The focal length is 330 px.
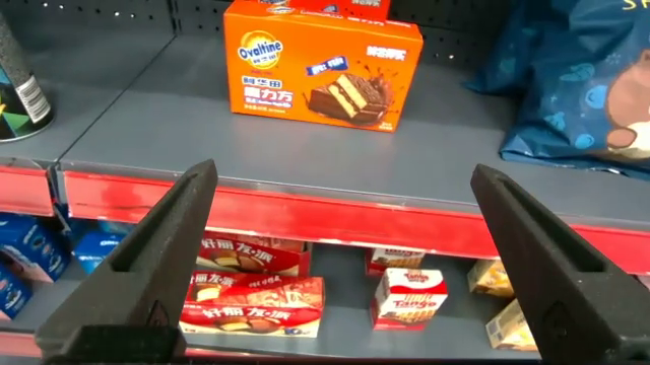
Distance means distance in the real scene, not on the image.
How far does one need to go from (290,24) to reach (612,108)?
0.318m

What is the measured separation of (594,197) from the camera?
1.080ft

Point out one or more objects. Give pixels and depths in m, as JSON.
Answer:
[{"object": "orange box", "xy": [324, 62], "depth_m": 0.336}]

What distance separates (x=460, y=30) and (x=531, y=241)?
1.650ft

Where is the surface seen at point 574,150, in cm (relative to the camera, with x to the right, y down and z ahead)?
(25.4, -3.2, 33.8)

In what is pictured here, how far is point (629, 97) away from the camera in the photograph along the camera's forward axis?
312 millimetres

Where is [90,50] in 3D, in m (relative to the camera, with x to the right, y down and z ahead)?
(-0.303, -0.171, 0.425)

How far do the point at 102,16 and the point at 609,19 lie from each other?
24.28 inches

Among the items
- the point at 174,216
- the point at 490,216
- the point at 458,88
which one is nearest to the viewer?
the point at 174,216

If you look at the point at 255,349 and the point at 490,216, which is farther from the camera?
the point at 255,349

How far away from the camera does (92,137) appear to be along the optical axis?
1.030ft

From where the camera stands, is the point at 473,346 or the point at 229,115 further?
the point at 473,346

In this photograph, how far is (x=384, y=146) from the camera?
362mm

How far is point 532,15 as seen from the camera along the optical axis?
0.389 meters

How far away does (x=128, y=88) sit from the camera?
1.241ft

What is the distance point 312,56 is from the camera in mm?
332

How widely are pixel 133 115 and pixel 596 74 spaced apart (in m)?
0.463

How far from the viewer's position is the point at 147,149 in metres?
0.312
